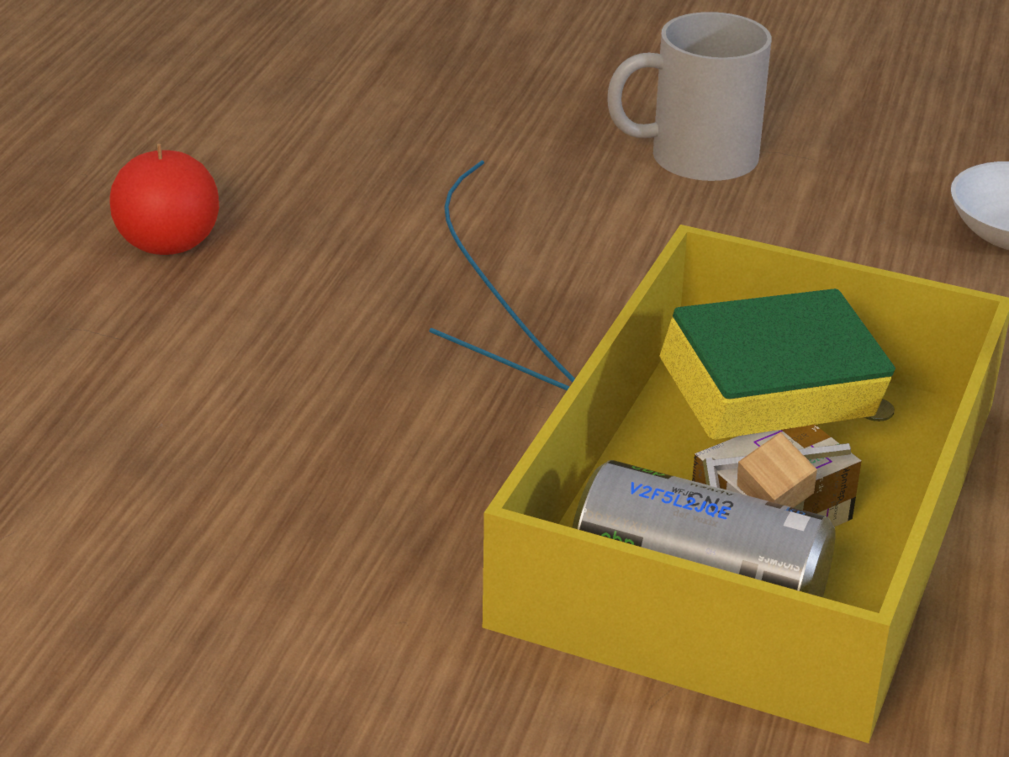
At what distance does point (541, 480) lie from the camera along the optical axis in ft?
3.27

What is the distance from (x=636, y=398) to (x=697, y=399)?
0.344 ft

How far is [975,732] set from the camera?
92.9 centimetres

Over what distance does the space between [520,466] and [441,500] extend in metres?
0.11

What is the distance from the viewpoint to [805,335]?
1.06m

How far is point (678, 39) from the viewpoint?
1.37 m

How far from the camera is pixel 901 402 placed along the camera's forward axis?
1145 mm

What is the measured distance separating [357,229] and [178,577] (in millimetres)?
363

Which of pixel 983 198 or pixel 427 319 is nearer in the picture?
pixel 427 319

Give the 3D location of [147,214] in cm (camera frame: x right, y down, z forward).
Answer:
(-22.6, -10.4, 122.9)

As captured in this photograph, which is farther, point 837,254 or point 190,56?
point 190,56

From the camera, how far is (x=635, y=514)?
0.96m

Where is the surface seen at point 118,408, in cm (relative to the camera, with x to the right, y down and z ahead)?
(-22.5, 1.7, 113.1)

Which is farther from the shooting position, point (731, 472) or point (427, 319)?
point (427, 319)

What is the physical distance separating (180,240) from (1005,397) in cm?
52.4

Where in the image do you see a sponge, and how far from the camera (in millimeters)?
(775, 362), 1033 millimeters

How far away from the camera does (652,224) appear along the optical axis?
1313 millimetres

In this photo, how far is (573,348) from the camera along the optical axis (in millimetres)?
1190
